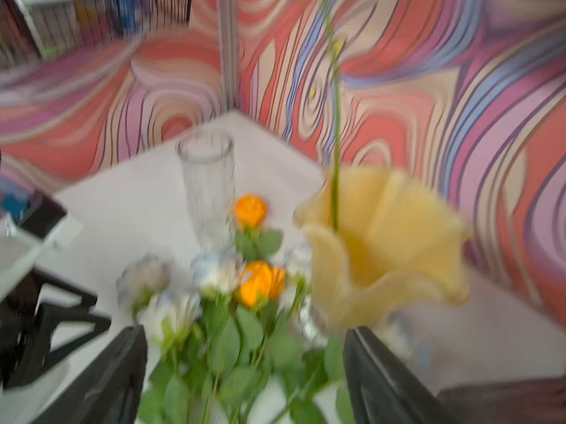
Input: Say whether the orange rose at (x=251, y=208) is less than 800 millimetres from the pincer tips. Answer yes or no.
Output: Yes
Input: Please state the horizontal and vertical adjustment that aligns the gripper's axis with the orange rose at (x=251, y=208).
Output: 2 millimetres to the left / 157 millimetres down
